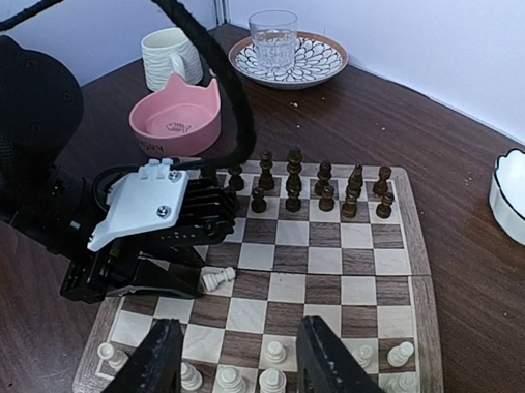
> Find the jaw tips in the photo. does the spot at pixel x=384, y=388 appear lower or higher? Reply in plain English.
The spot at pixel x=384, y=388 is lower in the photo.
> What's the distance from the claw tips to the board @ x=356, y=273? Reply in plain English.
roughly 22.3cm
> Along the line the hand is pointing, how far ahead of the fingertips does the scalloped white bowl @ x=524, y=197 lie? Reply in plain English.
21.8cm or so.
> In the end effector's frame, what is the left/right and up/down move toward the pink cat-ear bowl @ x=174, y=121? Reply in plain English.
In gripper coordinates, pointing the fingers straight at the pink cat-ear bowl @ x=174, y=121 calls for a shift of 9.0cm to the left and 8.2cm down.
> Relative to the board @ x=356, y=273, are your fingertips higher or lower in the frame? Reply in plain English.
The fingertips are lower in the frame.
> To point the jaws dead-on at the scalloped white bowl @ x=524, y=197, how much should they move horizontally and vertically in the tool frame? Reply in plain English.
The gripper should go 36.0cm to the right and 10.3cm down.
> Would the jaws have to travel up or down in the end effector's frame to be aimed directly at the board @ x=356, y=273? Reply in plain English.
In the gripper's own frame, the vertical direction toward the board @ x=356, y=273 is down.
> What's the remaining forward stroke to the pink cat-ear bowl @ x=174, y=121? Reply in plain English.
It's 41.7cm.
